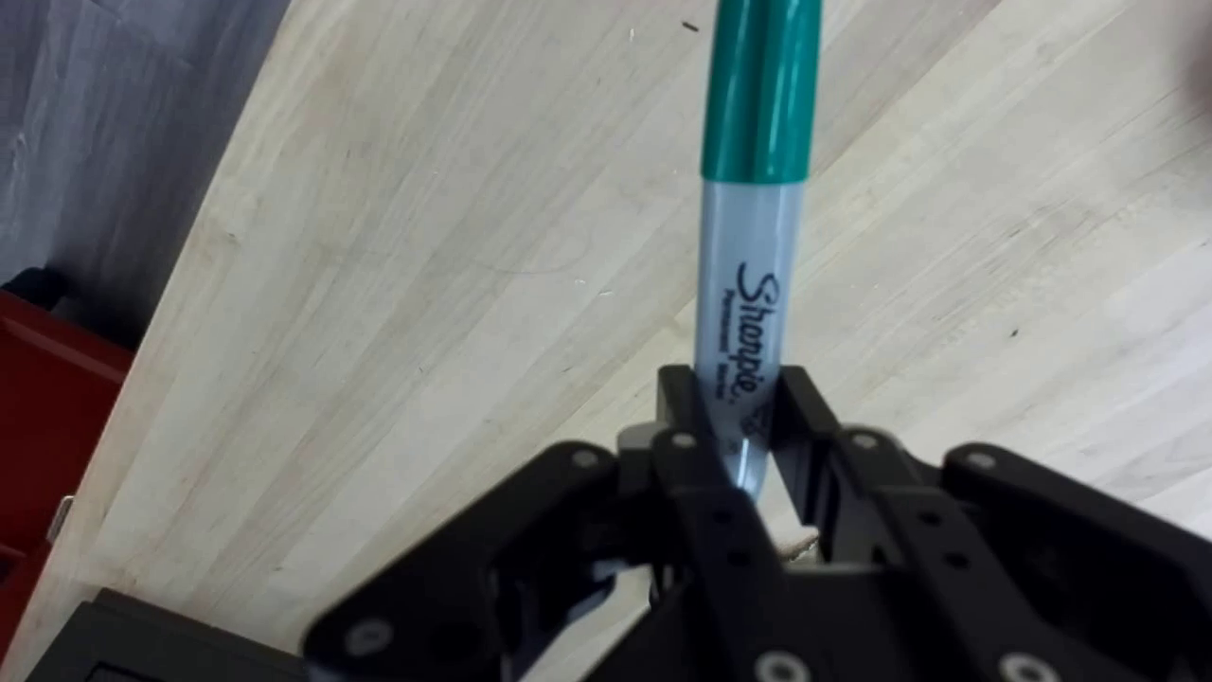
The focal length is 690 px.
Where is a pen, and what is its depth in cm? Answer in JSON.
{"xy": [768, 29], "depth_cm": 12.8}
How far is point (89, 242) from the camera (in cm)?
154.2
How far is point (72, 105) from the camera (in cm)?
133.9
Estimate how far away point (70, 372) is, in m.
1.466
